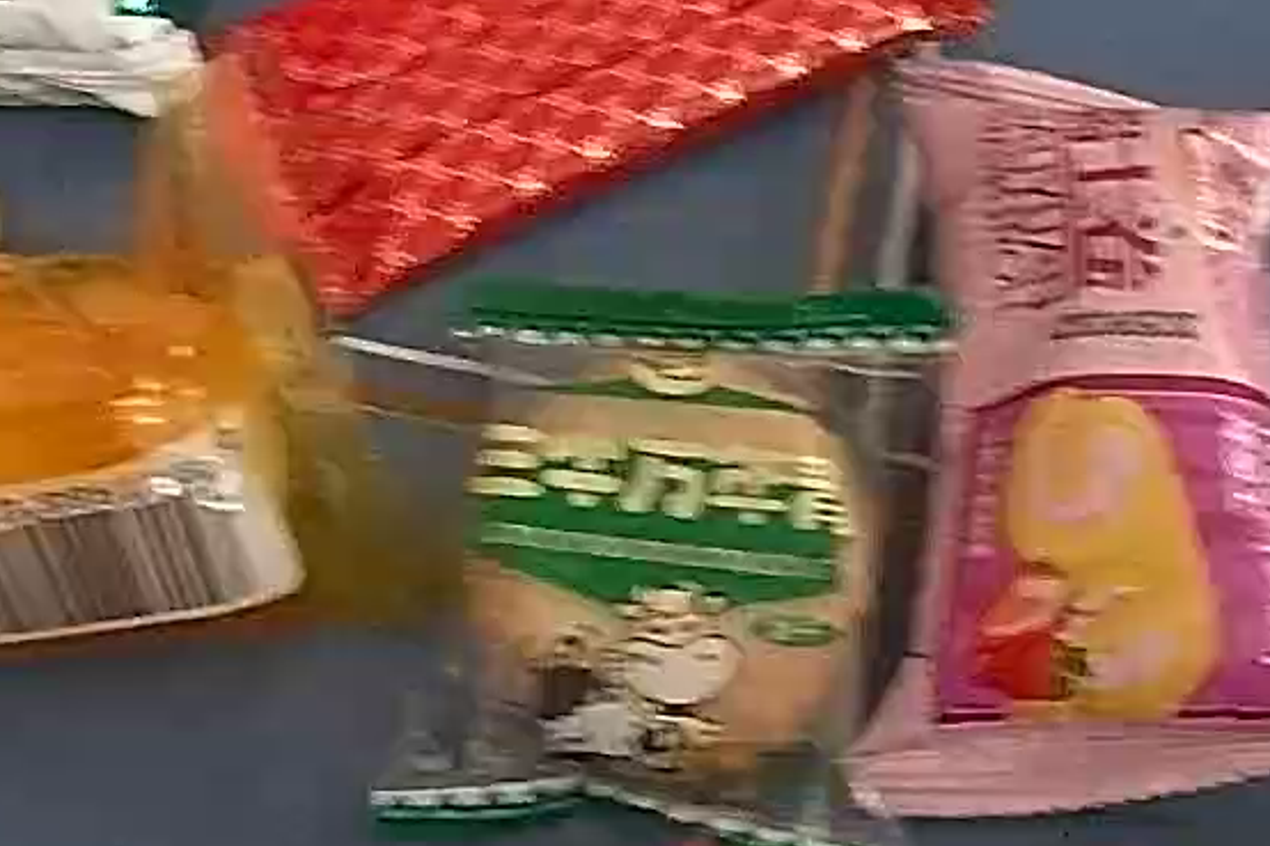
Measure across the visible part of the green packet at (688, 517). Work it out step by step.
Real span ~ 6.7 cm
Edge pixels: (644, 811), (722, 296)
Apparent span = sqrt((722 - 644)**2 + (811 - 296)**2) = 521 px
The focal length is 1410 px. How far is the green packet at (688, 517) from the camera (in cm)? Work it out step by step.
Depth = focal length * real span / apparent span = 1410 * 6.7 / 521 = 18.1 cm
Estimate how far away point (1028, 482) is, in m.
0.158
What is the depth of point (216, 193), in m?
0.170
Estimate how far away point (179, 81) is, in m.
0.217
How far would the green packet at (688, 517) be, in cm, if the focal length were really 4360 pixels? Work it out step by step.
Depth = focal length * real span / apparent span = 4360 * 6.7 / 521 = 56.1 cm
